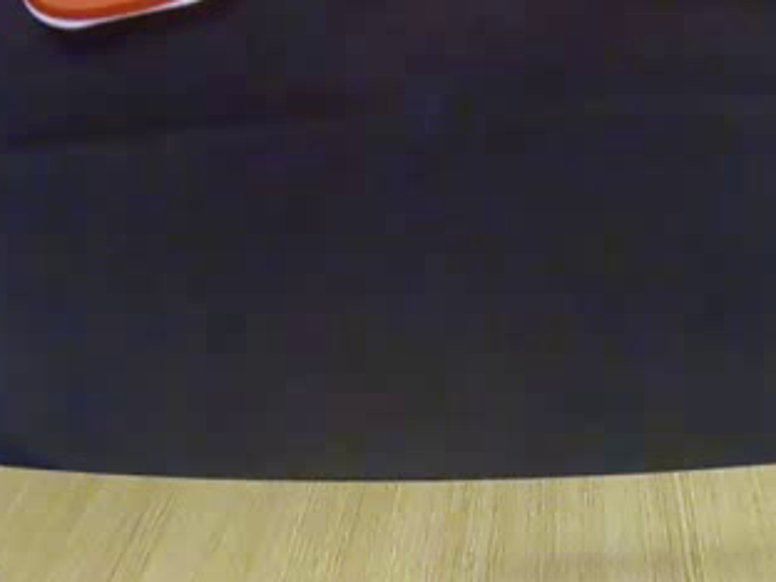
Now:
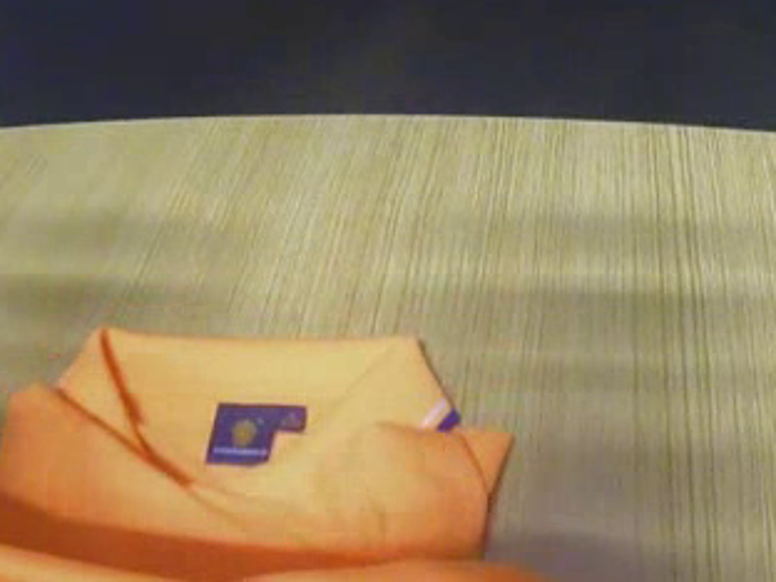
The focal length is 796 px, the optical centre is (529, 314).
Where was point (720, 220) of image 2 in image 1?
[716, 539]
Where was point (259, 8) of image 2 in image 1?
[353, 404]
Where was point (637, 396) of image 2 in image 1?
out of view
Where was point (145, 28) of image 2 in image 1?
[260, 413]
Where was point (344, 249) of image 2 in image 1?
out of view
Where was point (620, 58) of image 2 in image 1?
[628, 427]
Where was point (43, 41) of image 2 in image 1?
[171, 413]
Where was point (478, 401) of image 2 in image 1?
out of view
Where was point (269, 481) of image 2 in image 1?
out of view
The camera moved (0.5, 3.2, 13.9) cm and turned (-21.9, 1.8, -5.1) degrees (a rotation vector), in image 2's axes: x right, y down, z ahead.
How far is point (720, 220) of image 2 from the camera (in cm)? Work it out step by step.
Match in image 1: (716, 539)
Lens distortion: too large to triangulate
Depth ~ 38.0 cm
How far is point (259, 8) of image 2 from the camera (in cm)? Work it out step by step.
Match in image 1: (353, 404)
Lens distortion: too large to triangulate
Depth ~ 34.7 cm
